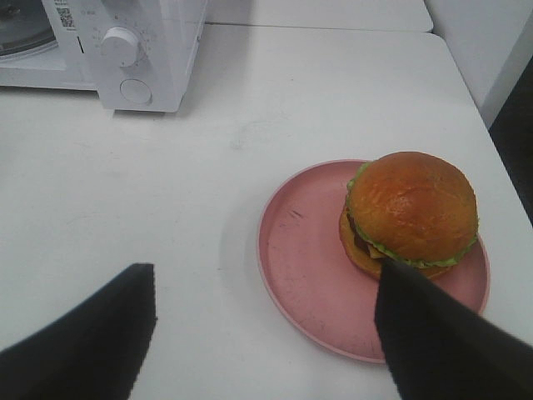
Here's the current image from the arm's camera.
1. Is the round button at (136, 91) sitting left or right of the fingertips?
Pretty sure it's left.
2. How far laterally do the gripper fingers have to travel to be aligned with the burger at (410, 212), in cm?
Best guess: 11.4 cm right.
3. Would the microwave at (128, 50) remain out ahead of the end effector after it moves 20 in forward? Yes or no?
no
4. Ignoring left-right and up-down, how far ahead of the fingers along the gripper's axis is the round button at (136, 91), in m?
The round button at (136, 91): 0.405 m.
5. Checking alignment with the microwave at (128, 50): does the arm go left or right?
Left, judging by the image.
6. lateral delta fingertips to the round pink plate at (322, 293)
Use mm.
About 55 mm right, I think.
